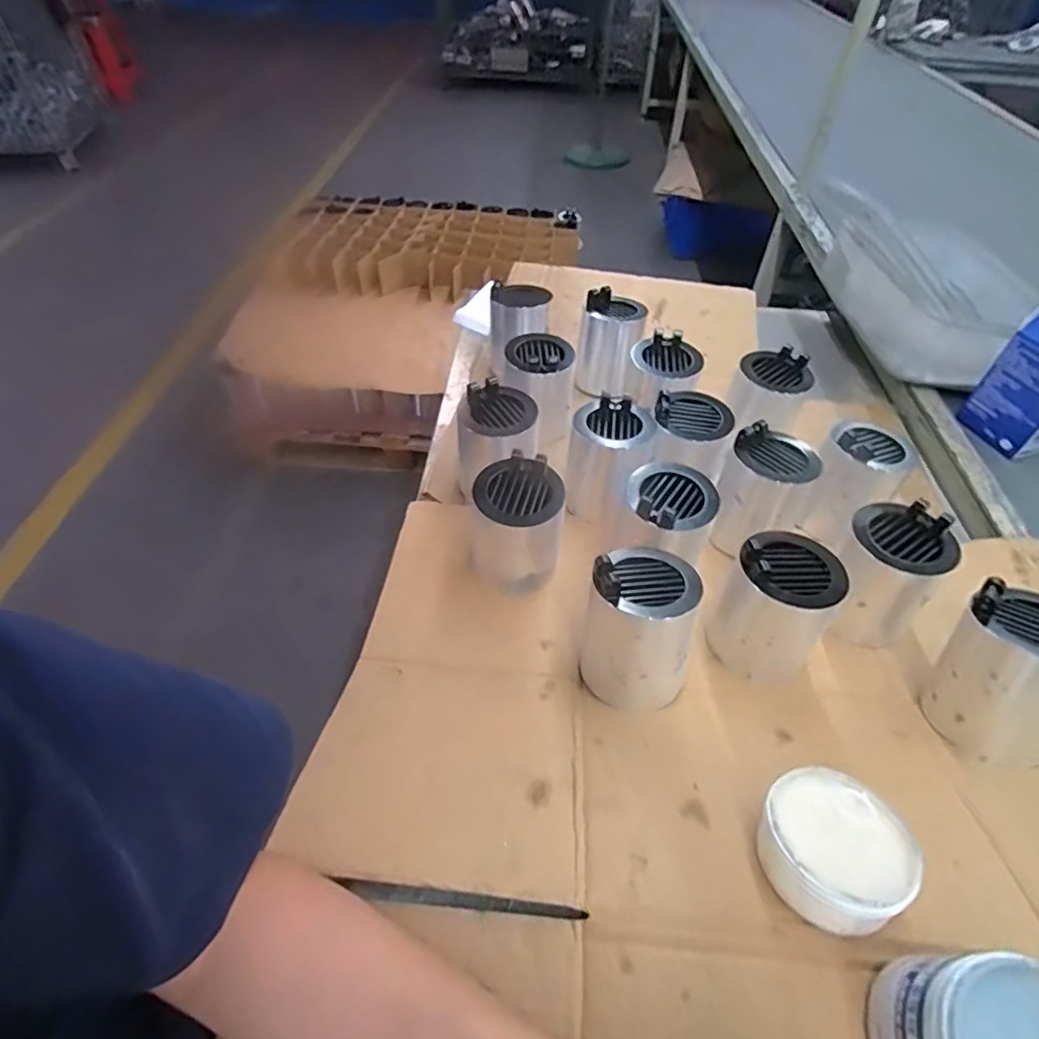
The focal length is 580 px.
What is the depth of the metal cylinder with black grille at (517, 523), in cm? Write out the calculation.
Endpoints: (517, 454), (517, 593)
True size ≈ 13.8 cm
Size in pixels = 593 - 454 = 139 px
Distance = focal length * true size / size in pixels = 580 * 13.8 / 139 = 57.6 cm
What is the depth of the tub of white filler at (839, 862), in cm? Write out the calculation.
Endpoints: (839, 772), (839, 936)
True size ≈ 10.3 cm
Size in pixels = 936 - 772 = 164 px
Distance = focal length * true size / size in pixels = 580 * 10.3 / 164 = 36.4 cm
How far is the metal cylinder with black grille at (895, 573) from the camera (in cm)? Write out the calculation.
Endpoints: (889, 503), (889, 646)
True size ≈ 13.5 cm
Size in pixels = 646 - 503 = 143 px
Distance = focal length * true size / size in pixels = 580 * 13.5 / 143 = 54.8 cm
